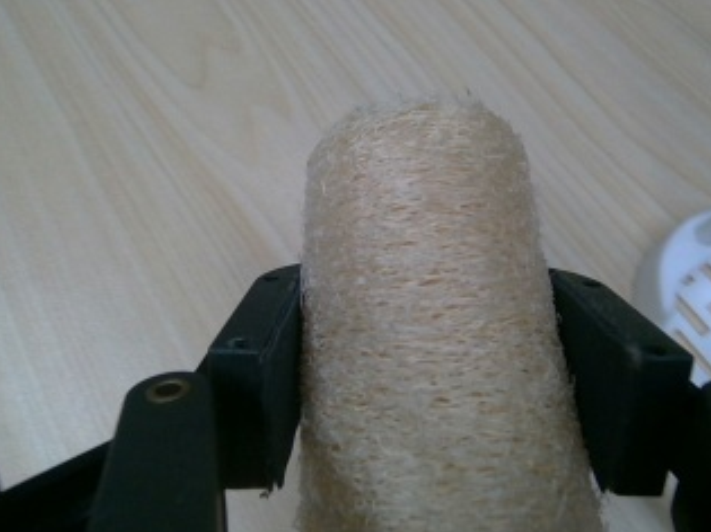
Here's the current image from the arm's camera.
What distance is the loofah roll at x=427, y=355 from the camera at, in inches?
2.4 inches.
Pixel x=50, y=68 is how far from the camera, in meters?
0.198 meters.
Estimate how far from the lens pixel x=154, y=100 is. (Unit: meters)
0.191 meters.
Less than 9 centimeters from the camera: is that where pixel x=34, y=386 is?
No.
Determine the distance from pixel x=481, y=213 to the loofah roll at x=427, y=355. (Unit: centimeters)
2.1 centimeters.
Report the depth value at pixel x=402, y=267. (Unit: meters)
0.064 meters.
